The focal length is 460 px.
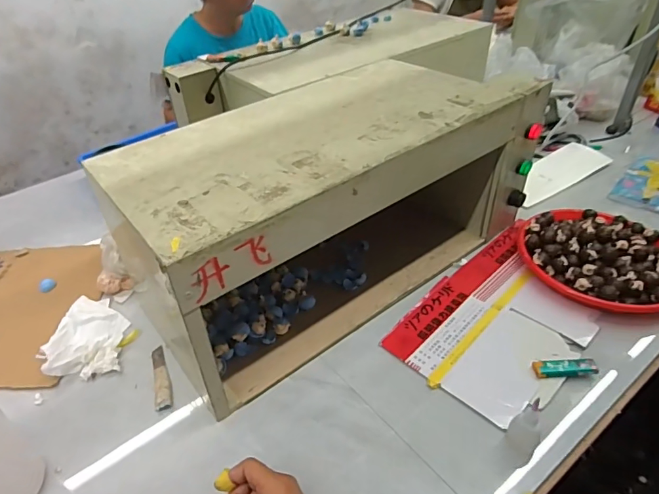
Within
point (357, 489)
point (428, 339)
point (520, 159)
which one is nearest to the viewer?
point (357, 489)

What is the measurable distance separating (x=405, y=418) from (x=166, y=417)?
324 millimetres

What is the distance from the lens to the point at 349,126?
25.70 inches

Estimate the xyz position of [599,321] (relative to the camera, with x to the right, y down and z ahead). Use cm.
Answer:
(40.2, 11.1, 70.6)

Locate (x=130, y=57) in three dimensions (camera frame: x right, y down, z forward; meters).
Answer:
(-0.867, -0.823, 1.931)

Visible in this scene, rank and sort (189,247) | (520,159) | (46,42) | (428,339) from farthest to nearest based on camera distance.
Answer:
(46,42)
(520,159)
(428,339)
(189,247)

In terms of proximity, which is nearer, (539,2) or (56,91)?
(539,2)

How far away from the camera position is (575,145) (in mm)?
1113

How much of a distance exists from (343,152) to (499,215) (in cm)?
39.2

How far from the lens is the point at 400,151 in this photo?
58.5cm

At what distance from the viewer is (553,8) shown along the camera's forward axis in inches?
52.27

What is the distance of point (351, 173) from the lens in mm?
551

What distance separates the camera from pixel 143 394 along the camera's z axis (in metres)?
0.638

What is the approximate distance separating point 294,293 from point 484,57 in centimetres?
70.8

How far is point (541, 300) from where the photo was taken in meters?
0.743

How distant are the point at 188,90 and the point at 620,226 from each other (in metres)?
0.828

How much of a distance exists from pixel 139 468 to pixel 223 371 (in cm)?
15.6

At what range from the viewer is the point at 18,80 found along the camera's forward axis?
5.785 ft

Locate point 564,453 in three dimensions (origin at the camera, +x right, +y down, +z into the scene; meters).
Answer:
(0.274, 0.241, 0.549)

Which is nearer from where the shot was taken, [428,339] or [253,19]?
[428,339]

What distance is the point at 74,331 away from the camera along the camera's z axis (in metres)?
0.695

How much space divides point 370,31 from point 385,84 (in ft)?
1.028

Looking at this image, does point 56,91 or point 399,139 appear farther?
point 56,91
